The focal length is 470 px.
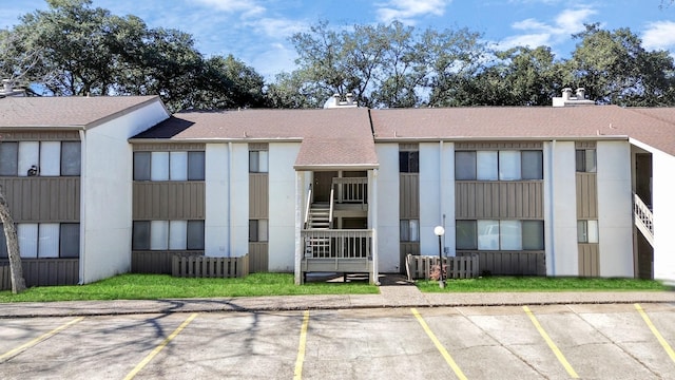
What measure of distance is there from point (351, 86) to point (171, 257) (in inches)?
1045

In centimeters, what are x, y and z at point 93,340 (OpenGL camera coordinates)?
(-490, -301, -951)

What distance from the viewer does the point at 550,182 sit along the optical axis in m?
17.7

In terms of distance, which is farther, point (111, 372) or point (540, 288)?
point (540, 288)

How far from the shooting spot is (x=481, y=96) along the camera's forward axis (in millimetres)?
37125

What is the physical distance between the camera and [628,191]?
57.1 feet

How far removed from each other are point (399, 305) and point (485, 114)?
12388 millimetres

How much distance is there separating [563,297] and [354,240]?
6.29 meters

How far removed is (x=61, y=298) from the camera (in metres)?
13.2

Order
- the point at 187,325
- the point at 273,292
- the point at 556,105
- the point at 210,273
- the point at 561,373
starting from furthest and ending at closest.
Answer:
1. the point at 556,105
2. the point at 210,273
3. the point at 273,292
4. the point at 187,325
5. the point at 561,373

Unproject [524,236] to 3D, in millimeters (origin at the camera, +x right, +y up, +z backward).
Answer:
(7009, -1757, -17750)

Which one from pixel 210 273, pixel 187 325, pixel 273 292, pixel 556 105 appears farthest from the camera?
pixel 556 105

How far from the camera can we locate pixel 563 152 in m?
17.7

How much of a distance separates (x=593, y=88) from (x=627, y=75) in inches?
110

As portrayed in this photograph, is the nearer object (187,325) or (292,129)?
(187,325)

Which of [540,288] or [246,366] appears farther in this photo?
[540,288]

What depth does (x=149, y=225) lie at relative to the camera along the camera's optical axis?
722 inches

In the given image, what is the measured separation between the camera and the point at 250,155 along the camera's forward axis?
18484mm

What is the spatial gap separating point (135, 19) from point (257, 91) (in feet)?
32.8

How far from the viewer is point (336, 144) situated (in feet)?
57.0

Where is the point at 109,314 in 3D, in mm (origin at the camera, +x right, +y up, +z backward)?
(-5546, -3010, -11516)

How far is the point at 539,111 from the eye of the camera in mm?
21547

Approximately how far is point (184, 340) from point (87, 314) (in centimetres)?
371
